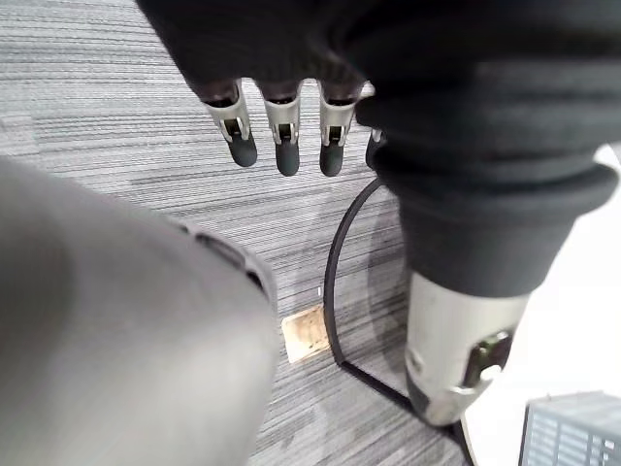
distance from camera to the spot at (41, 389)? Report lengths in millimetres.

70

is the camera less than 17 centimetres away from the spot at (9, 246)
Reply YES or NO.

YES

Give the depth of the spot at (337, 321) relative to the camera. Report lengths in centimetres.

73.4

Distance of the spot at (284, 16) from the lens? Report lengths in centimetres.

6.1

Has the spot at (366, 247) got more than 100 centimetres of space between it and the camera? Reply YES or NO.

NO

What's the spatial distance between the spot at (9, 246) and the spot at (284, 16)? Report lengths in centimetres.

9.9

